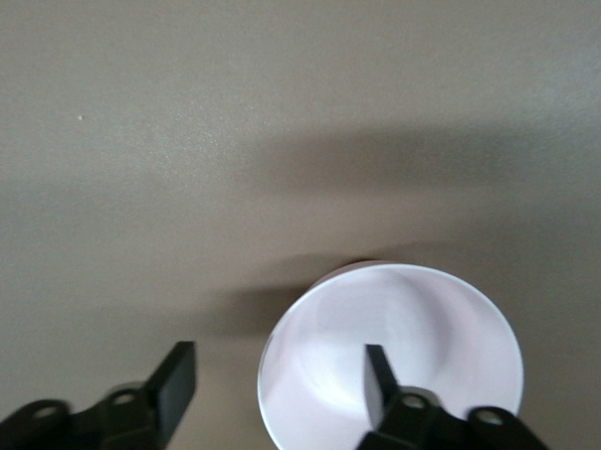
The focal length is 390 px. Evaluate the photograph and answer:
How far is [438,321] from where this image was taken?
201 mm

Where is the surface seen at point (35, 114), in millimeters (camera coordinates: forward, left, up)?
(194, 133, 55)

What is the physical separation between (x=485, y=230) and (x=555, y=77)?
0.265ft

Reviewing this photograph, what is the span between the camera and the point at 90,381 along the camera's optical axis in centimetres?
21.9

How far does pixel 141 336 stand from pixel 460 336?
171mm

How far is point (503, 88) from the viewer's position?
0.19m

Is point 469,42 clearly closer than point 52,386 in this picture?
Yes

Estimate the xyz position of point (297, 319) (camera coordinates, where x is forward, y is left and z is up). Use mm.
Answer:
(204, 2, -50)

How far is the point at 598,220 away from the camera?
0.646ft

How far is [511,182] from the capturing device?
7.66 inches

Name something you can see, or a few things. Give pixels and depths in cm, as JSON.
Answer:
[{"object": "pink bowl", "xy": [419, 324], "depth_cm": 20.4}]

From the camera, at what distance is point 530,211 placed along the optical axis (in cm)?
19.7

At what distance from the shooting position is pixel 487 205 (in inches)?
7.75

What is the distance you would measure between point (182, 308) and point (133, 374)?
5.0 cm

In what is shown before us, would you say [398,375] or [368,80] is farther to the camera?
[398,375]

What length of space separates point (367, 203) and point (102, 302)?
153mm

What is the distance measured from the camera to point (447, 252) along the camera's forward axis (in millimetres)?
202
